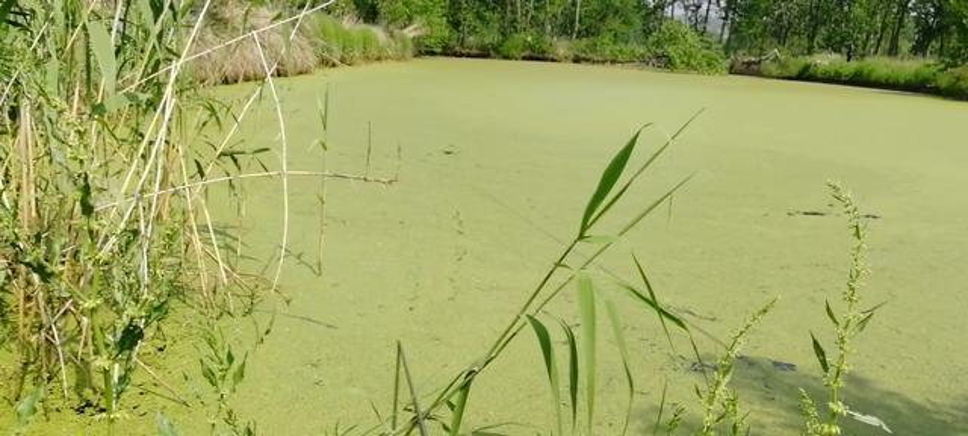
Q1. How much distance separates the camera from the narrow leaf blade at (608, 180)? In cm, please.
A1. approx. 192.0 cm

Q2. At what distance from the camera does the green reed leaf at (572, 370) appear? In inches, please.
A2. approx. 73.5 in

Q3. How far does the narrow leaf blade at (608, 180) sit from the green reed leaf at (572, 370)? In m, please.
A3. approx. 0.322 m

